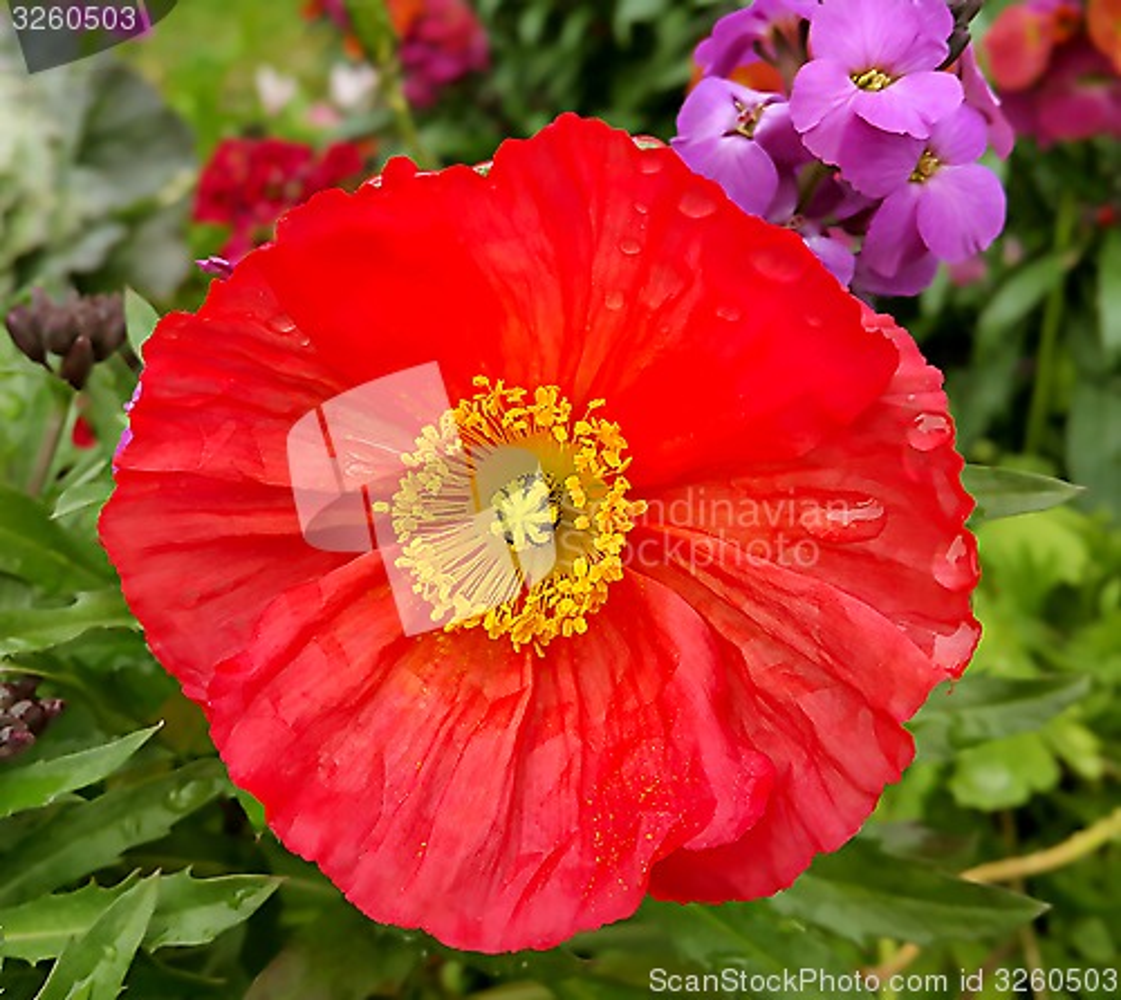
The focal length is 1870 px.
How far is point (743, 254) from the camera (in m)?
0.158
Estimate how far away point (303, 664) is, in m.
0.168
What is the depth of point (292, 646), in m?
0.167
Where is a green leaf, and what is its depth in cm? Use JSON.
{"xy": [900, 900], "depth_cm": 21.4}
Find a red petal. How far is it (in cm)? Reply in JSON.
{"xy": [588, 297], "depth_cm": 16.6}
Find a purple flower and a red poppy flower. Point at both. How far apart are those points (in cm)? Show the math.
Purple flower: pixel (936, 209), depth: about 17.4 cm
Red poppy flower: pixel (646, 507), depth: about 17.4 cm
Difference across the image: about 3.9 cm
Depth difference = 17.4 - 17.4 = 0.0 cm
Distance = sqrt(difference across the image^2 + depth difference^2) = sqrt(3.9^2 + 0.0^2) = 3.9 cm
